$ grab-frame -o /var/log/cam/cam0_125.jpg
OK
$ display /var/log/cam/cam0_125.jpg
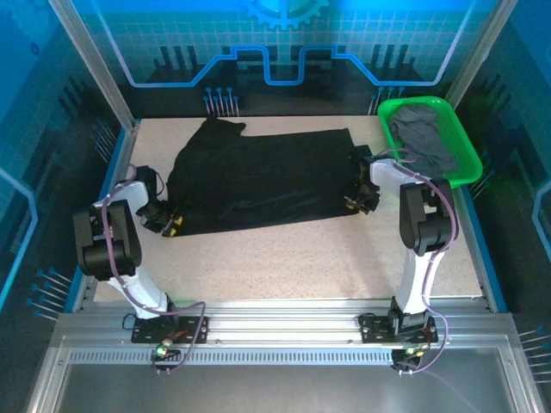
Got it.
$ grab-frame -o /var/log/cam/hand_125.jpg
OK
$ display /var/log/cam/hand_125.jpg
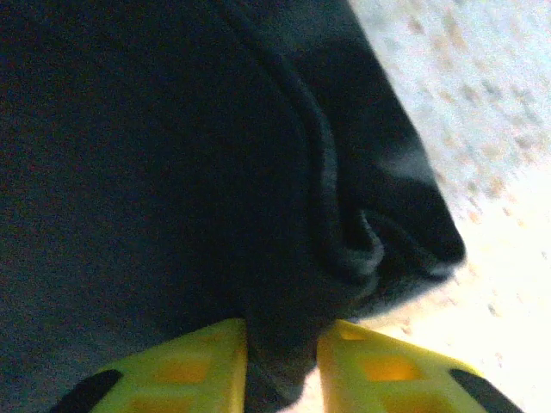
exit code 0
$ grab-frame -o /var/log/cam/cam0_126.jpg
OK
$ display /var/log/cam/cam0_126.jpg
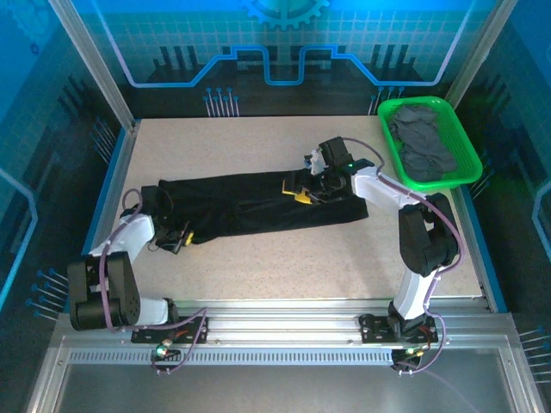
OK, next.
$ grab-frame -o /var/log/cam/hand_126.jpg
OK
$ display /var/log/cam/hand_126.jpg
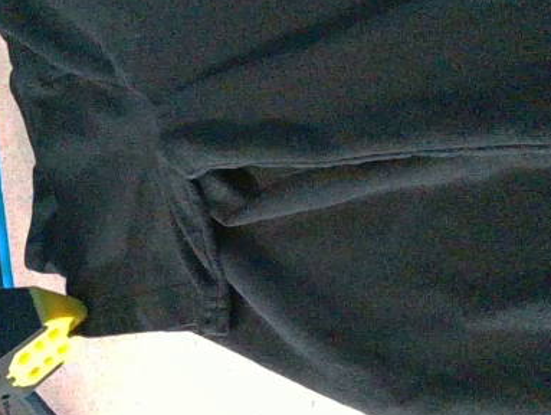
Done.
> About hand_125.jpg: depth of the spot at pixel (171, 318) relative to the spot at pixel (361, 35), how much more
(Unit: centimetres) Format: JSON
{"estimate_cm": 2.7}
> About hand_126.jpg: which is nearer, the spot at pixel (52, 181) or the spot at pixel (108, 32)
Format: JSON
{"estimate": "spot at pixel (108, 32)"}
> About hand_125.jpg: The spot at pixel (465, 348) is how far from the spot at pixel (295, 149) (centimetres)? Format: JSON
{"estimate_cm": 7.6}
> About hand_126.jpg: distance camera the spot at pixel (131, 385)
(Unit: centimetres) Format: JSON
{"estimate_cm": 40.9}
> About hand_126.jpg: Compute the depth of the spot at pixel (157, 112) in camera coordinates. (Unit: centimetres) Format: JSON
{"estimate_cm": 30.9}
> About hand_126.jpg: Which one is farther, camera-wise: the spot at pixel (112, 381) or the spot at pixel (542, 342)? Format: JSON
{"estimate": "spot at pixel (112, 381)"}
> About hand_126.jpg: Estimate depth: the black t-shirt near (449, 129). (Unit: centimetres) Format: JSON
{"estimate_cm": 18.5}
